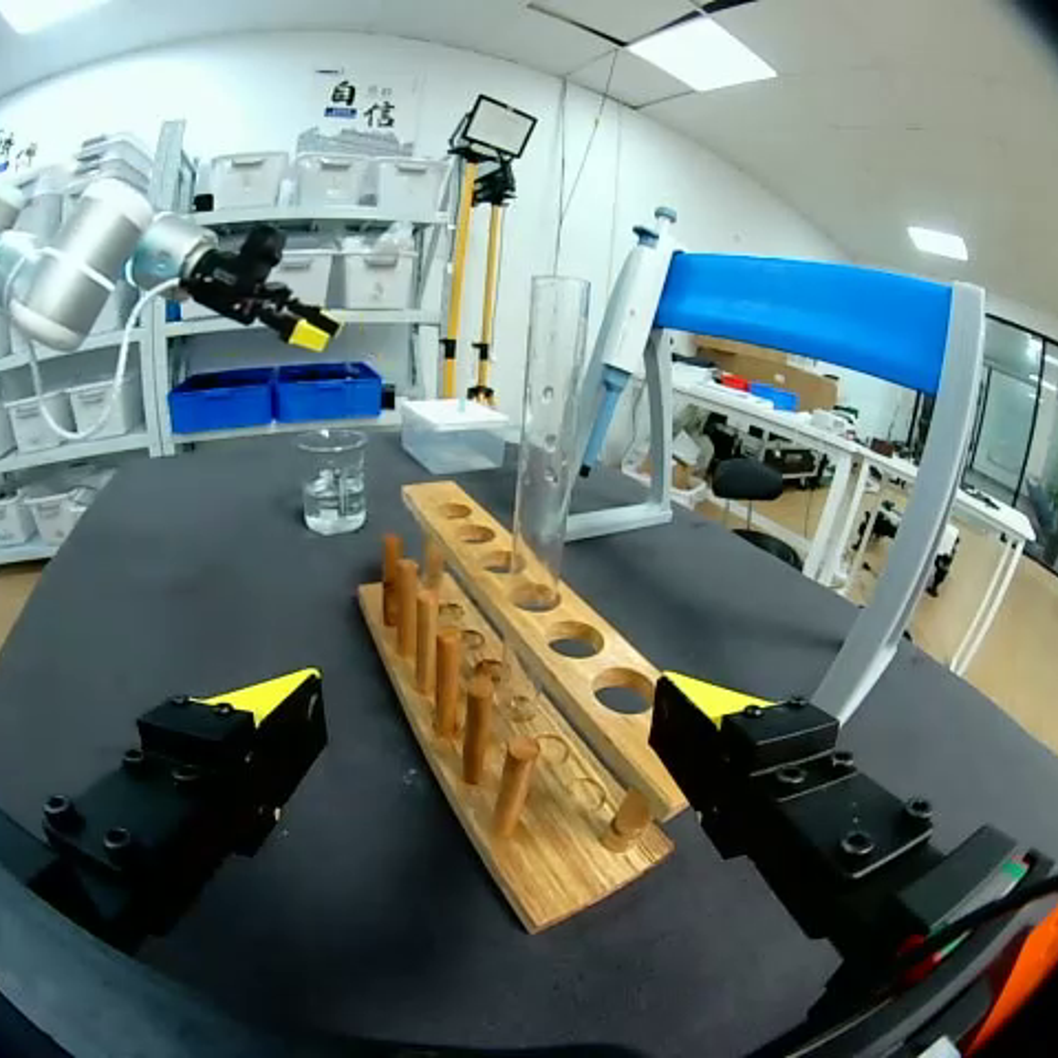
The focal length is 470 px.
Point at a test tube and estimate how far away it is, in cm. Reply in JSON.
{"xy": [554, 441], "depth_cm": 16.5}
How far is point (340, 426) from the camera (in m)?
1.705
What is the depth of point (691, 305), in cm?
29.7
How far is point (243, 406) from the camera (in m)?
1.510
